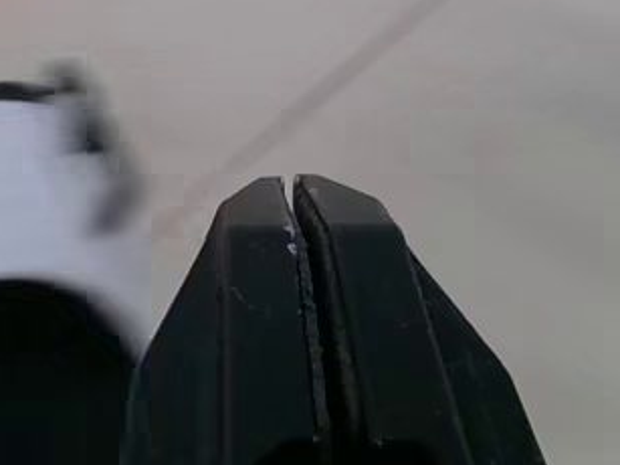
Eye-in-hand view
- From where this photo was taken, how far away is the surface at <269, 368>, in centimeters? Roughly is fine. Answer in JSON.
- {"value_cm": 6}
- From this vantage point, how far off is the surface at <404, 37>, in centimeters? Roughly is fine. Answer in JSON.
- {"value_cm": 30}
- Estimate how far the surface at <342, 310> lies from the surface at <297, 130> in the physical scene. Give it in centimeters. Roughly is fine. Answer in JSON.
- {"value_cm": 21}
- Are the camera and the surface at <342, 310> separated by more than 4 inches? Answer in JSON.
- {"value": false}
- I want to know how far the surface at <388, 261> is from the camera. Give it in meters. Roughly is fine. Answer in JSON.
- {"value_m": 0.07}
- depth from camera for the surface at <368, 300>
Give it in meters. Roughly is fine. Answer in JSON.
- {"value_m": 0.07}
